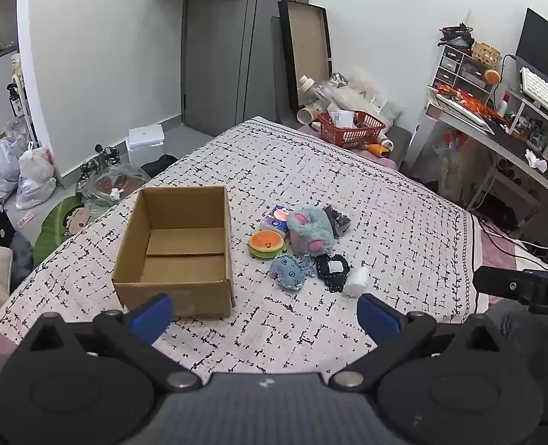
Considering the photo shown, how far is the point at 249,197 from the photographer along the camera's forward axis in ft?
1.974

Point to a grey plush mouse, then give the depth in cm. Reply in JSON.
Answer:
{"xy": [310, 231], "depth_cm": 45.6}

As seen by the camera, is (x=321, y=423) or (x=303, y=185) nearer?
(x=321, y=423)

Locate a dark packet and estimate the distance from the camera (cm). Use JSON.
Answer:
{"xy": [337, 220], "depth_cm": 53.5}

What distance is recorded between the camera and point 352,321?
40.8 cm

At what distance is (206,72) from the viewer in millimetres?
1464

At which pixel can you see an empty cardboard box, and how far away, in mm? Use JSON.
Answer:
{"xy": [176, 254], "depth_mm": 463}

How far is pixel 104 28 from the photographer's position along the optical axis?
3.087 ft

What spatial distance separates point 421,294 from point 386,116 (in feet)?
2.833

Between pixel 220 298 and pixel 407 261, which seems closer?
pixel 220 298

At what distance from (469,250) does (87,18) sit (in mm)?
1663

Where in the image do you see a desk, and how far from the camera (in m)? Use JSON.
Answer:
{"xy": [496, 129], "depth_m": 0.660}

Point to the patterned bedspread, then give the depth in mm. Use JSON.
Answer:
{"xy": [344, 172], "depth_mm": 707}

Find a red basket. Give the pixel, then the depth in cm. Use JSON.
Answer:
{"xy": [350, 133], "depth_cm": 80.1}

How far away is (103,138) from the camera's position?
129.0cm

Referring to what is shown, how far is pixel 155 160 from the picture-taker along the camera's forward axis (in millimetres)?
1360

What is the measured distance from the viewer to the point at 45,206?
107.0cm

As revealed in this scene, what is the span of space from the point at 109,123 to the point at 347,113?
3.968 feet

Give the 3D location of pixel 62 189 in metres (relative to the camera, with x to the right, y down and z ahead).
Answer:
(-1.083, -0.175, 1.164)

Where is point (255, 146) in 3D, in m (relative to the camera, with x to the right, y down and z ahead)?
(-0.048, -0.202, 0.737)

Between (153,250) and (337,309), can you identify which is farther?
(153,250)

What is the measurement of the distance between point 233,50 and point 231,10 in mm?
232

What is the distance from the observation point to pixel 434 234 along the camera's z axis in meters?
0.576
